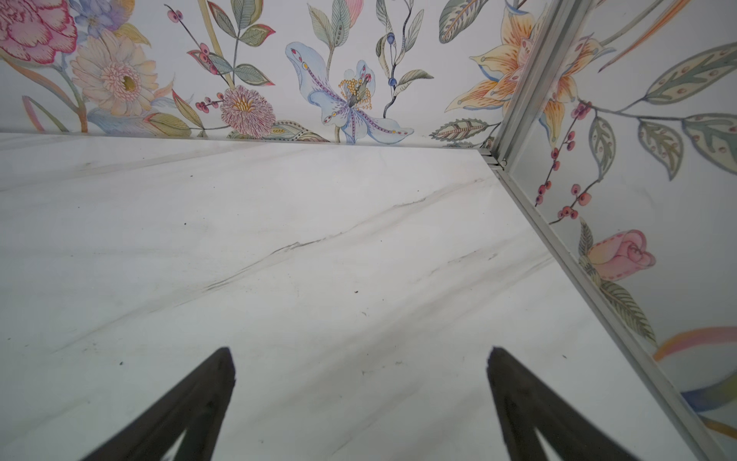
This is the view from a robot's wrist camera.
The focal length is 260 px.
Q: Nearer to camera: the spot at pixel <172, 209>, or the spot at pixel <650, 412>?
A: The spot at pixel <650, 412>.
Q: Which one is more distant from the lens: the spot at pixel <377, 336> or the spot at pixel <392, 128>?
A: The spot at pixel <392, 128>.
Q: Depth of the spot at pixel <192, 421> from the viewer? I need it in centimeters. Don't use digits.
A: Seven centimetres.
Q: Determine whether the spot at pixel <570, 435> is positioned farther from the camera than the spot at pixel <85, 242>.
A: No.
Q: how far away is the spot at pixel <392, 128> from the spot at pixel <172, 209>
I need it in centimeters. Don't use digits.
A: Thirty-six centimetres.
